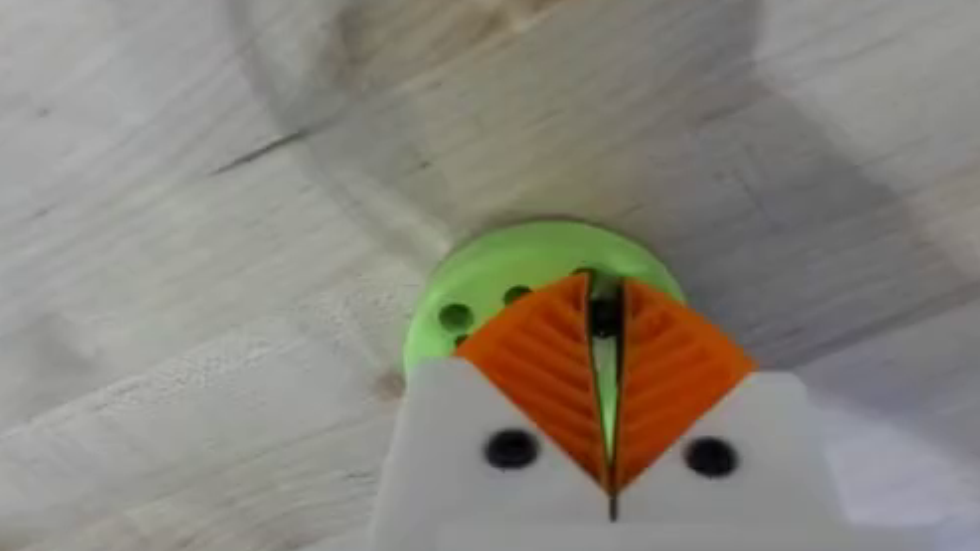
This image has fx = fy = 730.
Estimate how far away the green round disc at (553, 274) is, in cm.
20.9
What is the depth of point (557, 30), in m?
0.190
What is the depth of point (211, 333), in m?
0.231
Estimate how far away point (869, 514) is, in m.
0.274
